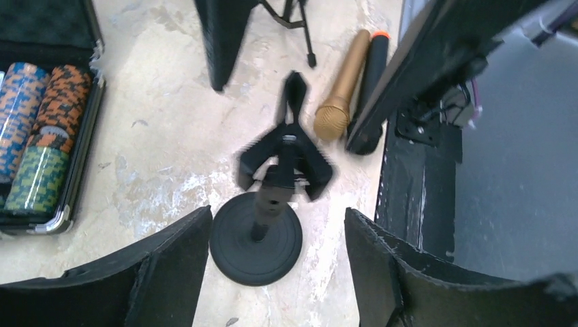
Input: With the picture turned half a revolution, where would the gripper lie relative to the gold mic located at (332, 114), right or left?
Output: Right.
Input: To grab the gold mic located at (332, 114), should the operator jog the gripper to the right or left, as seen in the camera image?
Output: Right.
